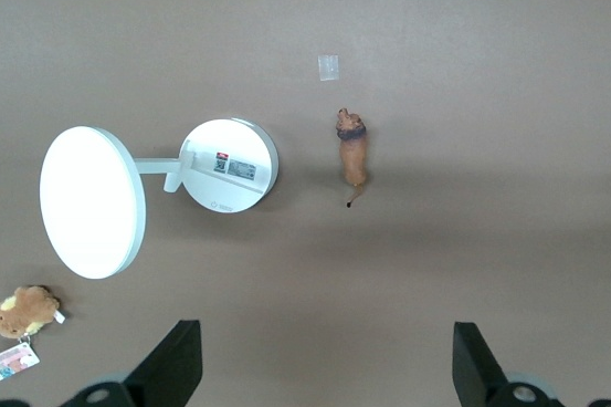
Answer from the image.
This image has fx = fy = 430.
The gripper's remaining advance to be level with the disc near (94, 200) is 16.8 cm.
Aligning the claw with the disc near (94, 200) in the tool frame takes 19.3 cm to the left and 2.4 cm up.
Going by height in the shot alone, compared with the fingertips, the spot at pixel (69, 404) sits lower.
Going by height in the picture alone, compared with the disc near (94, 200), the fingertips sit lower.
